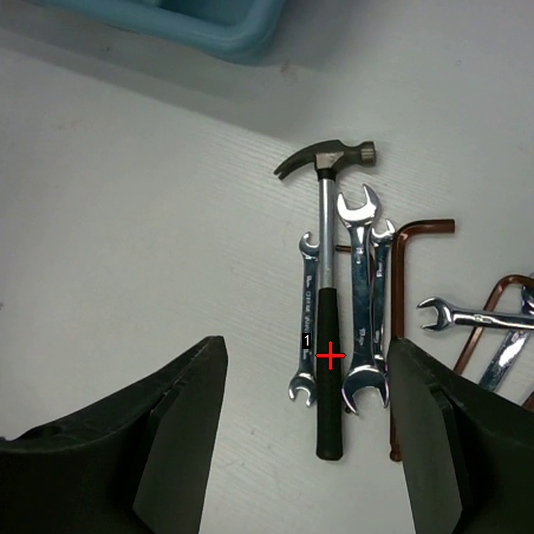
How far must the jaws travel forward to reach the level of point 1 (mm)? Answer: 104 mm.
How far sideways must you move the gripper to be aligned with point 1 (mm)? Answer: Right: 19 mm.
